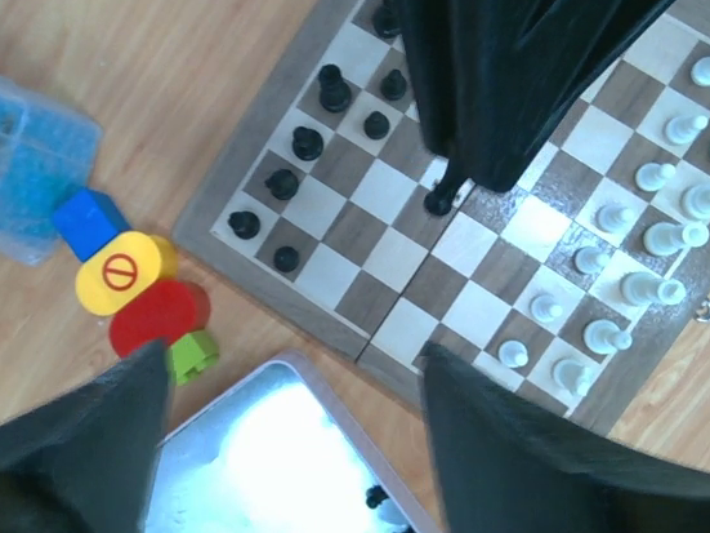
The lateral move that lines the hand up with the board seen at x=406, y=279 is 2.5 inches to the right.
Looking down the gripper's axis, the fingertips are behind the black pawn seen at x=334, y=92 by 8.6 inches.
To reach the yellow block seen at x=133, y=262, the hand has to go left.
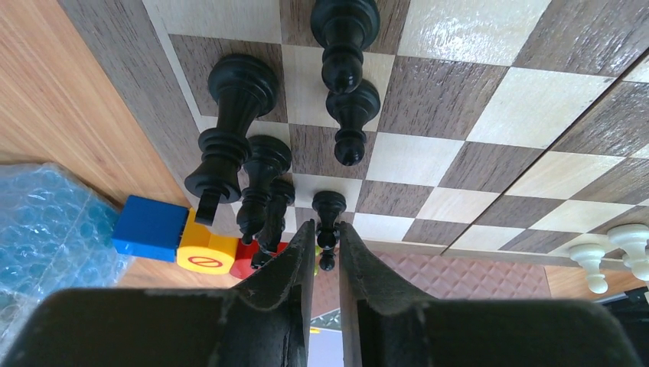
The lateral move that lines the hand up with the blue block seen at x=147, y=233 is 4.7 inches to the left.
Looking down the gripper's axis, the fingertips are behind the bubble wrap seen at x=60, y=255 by 0.3 inches.
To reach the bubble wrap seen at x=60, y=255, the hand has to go left.
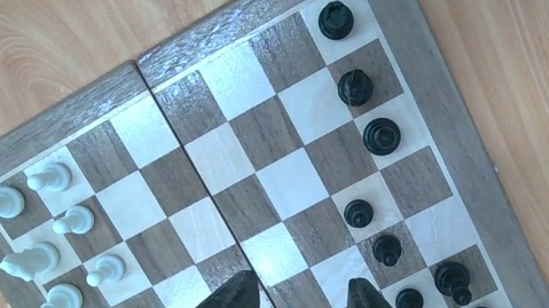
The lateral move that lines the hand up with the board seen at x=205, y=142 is 2.2 inches to the left.
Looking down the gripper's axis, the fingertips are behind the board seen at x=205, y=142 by 4.8 inches.
